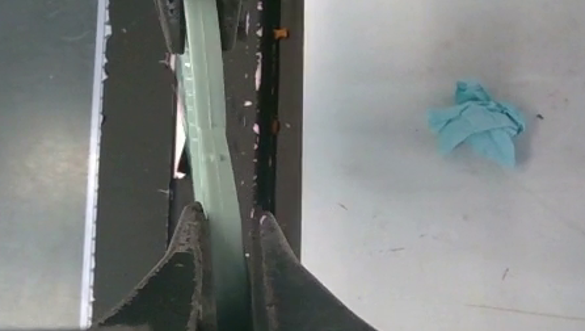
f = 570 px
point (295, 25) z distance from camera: 36.2 centimeters
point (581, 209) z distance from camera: 30.6 centimeters
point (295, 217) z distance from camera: 35.2 centimeters
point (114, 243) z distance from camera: 38.4 centimeters
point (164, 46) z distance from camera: 38.3 centimeters
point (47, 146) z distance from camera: 40.8 centimeters
